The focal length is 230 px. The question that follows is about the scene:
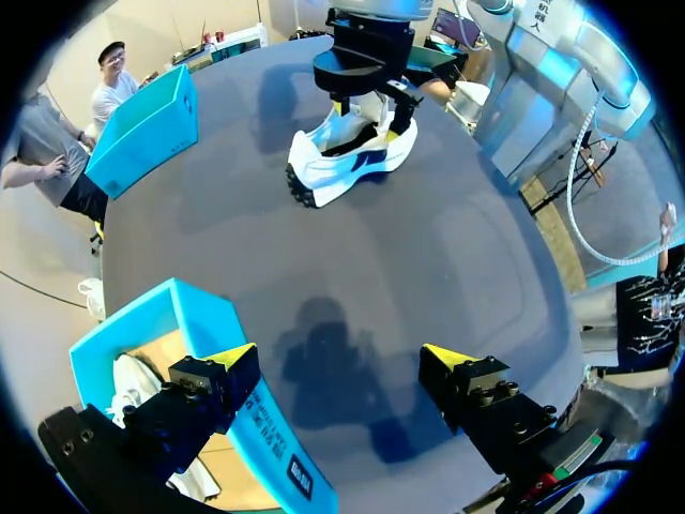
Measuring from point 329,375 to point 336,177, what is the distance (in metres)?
0.287

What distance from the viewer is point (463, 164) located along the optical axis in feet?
1.379

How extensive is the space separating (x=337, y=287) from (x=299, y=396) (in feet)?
0.553

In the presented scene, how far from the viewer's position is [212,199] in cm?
36.1

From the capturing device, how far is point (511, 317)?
32.0 centimetres

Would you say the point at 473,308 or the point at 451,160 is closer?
the point at 473,308

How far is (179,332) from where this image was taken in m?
0.281

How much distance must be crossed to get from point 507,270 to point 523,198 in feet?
5.009

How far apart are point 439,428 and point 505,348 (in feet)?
0.594

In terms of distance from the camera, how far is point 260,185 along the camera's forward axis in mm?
373

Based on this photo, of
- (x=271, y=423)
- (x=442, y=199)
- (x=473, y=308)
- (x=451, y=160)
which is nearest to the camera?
(x=271, y=423)

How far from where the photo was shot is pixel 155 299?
0.570 feet

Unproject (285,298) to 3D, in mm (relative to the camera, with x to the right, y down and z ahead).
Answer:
(-80, 52, 315)

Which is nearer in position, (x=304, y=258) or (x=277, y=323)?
(x=277, y=323)

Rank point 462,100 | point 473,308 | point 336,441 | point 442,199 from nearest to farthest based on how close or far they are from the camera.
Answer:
point 336,441 < point 473,308 < point 442,199 < point 462,100

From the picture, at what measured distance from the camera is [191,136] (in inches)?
15.28

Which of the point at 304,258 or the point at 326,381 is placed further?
the point at 304,258

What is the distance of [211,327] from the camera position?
209mm

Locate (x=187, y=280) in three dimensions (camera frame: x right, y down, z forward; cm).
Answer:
(-25.4, 3.0, 31.3)

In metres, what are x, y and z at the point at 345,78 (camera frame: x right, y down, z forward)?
(0.004, -0.167, 0.156)

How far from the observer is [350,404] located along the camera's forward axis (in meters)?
0.272

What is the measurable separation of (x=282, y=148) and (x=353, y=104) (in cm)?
17.2

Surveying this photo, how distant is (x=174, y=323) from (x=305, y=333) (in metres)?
0.198
